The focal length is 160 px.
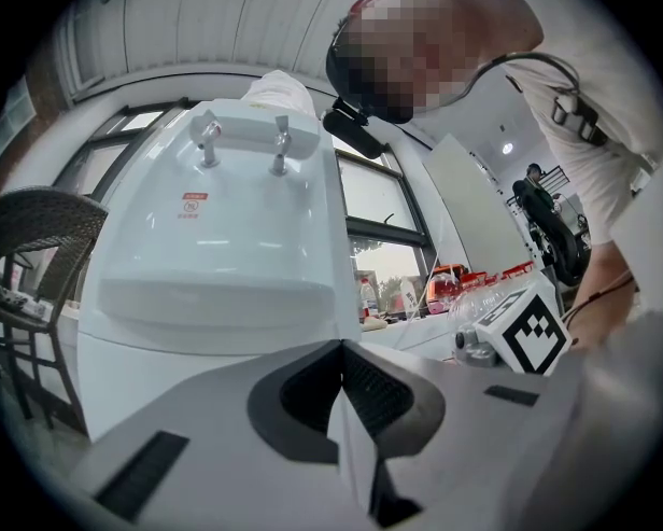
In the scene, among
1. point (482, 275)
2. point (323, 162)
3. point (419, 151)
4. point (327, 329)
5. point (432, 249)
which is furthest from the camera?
point (419, 151)

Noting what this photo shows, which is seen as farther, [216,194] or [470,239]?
[470,239]

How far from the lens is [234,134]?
0.21 metres

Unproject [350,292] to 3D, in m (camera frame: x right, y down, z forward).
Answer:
(0.020, 0.029, 0.169)

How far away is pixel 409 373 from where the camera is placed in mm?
65

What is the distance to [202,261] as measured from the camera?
0.14m

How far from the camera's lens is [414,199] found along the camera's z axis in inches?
58.56

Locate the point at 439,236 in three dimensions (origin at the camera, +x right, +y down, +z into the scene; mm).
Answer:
(953, -256, 1255)

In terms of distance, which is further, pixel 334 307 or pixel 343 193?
pixel 343 193

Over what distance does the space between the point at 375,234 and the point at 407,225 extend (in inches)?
18.10

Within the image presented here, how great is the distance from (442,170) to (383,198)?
647mm

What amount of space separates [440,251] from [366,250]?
0.69 meters

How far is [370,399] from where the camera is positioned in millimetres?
73

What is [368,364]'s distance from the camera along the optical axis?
78mm

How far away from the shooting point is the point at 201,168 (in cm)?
18.1

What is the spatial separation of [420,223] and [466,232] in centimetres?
44.6

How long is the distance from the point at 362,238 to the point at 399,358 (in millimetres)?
1110

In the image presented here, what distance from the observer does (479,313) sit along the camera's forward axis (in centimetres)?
40.0

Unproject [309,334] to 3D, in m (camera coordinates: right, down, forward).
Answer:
(-0.020, 0.063, 0.142)

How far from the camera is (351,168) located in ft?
4.38

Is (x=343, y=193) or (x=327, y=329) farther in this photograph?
(x=343, y=193)

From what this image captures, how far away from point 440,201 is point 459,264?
0.62 meters

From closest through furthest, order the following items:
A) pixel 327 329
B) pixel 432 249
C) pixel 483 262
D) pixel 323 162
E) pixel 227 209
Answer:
pixel 327 329
pixel 227 209
pixel 323 162
pixel 483 262
pixel 432 249
